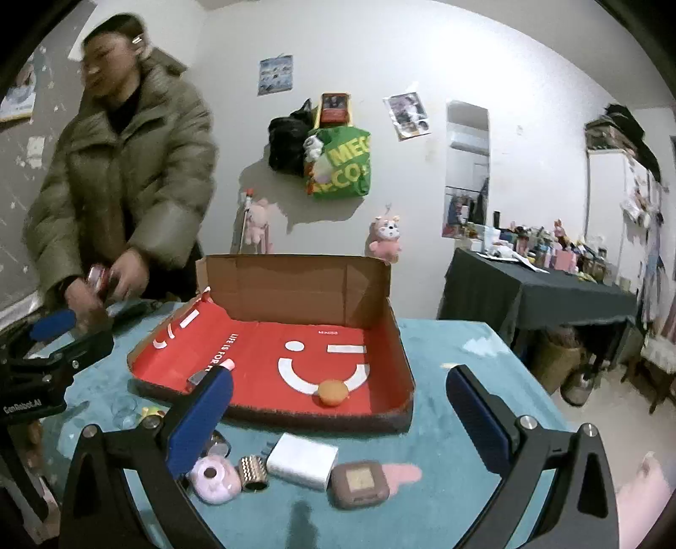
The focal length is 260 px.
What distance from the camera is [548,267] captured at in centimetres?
113.7

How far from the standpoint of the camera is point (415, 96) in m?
1.13

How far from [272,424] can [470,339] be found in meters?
0.40

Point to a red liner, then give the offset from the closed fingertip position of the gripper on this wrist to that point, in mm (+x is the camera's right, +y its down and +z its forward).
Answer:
(262, 351), offset (-125, 59, 276)

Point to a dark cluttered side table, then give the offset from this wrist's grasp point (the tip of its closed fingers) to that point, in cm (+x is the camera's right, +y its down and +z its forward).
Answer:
[541,292], offset (79.1, -4.1, 65.4)

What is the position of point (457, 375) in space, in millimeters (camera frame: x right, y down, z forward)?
(49, 34, 96)

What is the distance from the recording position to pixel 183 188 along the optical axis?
0.47 metres

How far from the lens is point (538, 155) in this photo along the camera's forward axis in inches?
45.90

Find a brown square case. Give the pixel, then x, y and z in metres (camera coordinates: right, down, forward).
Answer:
[358,485], at (0.018, 0.168, 0.181)

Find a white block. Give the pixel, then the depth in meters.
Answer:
[302,460], 0.200 meters

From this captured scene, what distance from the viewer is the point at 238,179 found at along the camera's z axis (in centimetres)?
132.7

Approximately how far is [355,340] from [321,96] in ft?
4.22

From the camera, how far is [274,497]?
0.579 ft

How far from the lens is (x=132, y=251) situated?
15.30 inches

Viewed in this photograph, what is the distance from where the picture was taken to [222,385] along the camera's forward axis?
9.7 centimetres

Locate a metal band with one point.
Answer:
(252, 473)

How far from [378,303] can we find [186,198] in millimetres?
466

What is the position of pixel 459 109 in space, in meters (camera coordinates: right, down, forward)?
(0.718, -1.096, 1.129)

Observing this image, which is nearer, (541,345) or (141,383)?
(141,383)

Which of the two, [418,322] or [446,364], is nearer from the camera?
[446,364]

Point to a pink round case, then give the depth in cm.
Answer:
(211, 486), 15.7 cm

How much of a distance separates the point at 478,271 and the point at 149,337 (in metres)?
1.26

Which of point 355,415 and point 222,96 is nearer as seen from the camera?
point 355,415
